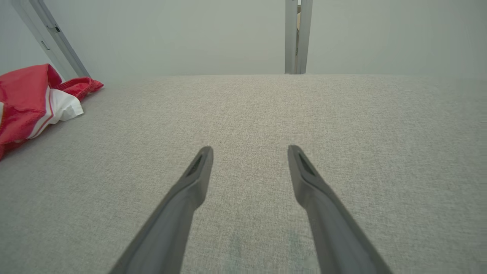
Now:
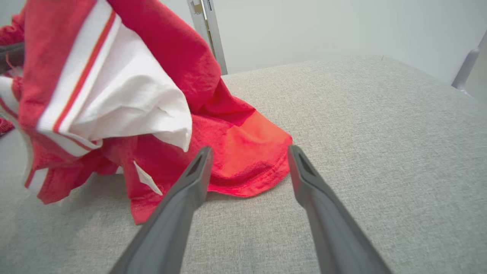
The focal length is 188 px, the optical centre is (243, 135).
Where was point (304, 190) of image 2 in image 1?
on the gripper
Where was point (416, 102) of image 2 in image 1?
out of view
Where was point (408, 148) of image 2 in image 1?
out of view
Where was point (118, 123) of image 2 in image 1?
moved
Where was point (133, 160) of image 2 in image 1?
moved
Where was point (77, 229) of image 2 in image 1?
hidden
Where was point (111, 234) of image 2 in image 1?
[203, 256]
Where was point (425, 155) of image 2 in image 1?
out of view
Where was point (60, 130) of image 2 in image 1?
moved
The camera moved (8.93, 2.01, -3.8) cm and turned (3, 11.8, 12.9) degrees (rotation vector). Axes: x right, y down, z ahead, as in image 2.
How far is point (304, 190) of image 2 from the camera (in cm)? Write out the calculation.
Match in image 1: it moves with the camera, so can't triangulate
Depth by eye ≈ 8.2 cm
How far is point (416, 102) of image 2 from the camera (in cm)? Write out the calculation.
Match in image 1: out of view, so can't triangulate
Depth by eye ≈ 25.4 cm
